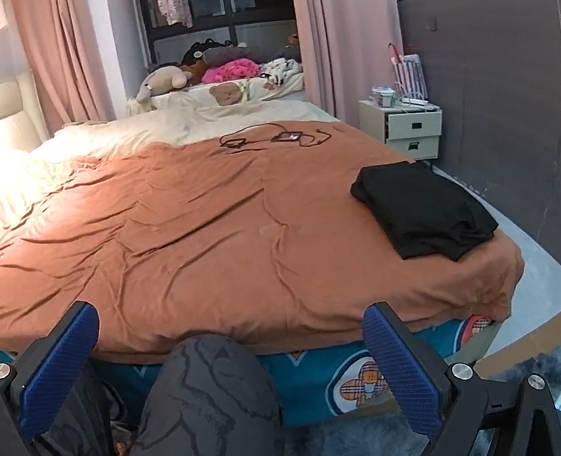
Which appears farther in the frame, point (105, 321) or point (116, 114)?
point (116, 114)

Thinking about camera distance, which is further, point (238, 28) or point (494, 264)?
point (238, 28)

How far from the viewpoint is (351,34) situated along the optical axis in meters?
1.780

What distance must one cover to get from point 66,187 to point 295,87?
1.572 meters

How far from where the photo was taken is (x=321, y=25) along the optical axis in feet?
5.640

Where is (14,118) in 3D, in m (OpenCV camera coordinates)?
(-1.568, -0.648, 1.358)

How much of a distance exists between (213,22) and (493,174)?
2.455 meters

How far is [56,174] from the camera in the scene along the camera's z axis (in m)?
1.021

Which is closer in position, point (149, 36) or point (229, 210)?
point (229, 210)

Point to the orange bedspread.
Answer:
(208,226)

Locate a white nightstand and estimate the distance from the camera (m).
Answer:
(414, 126), 1.782 m

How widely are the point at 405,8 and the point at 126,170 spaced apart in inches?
75.46

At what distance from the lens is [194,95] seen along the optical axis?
190.4 centimetres

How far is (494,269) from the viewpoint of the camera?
478 millimetres

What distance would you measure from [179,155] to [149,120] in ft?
1.825

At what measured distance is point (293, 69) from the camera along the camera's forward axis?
198.0 centimetres

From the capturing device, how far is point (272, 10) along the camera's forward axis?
238.8cm

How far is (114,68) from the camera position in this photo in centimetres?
169.0

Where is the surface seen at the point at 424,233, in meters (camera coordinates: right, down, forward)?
(0.240, 0.012, 0.497)
